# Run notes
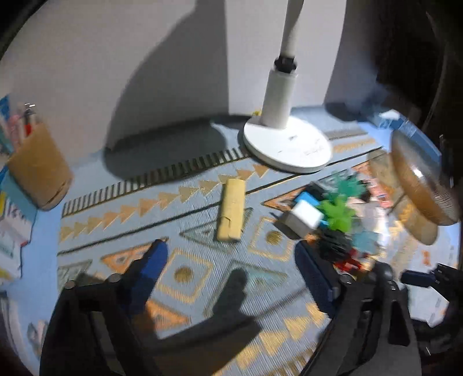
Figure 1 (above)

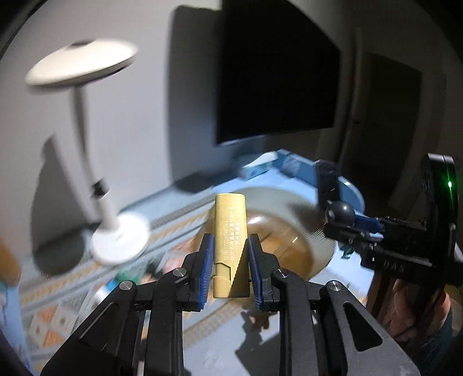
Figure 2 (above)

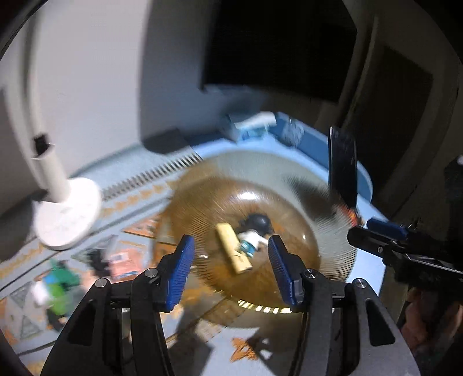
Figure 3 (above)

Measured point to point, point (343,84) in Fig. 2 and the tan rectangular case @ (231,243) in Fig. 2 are 175.3 centimetres apart.
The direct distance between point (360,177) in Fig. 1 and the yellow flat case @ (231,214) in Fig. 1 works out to 24.4 centimetres.
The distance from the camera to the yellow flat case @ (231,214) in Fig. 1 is 18.5 centimetres.
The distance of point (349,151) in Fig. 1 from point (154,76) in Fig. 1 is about 38.1 centimetres.
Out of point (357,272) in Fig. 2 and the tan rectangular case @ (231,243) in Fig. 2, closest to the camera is the tan rectangular case @ (231,243) in Fig. 2.
